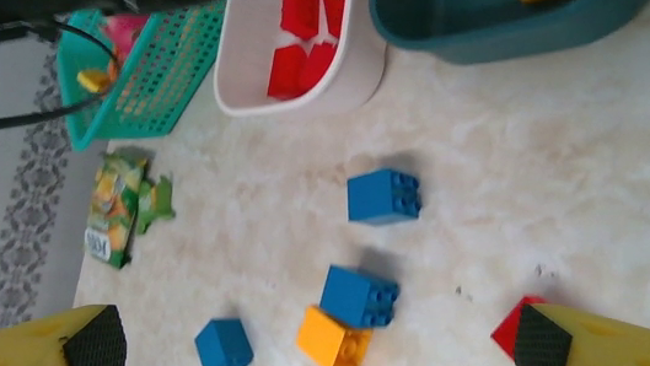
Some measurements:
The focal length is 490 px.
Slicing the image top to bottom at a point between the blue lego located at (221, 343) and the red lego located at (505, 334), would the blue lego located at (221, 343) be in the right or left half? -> left
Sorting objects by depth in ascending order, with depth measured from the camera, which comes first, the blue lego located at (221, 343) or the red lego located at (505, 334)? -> the red lego
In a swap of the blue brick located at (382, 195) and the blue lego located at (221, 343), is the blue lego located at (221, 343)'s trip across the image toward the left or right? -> right
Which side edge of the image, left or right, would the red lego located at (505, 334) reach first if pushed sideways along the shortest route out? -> right
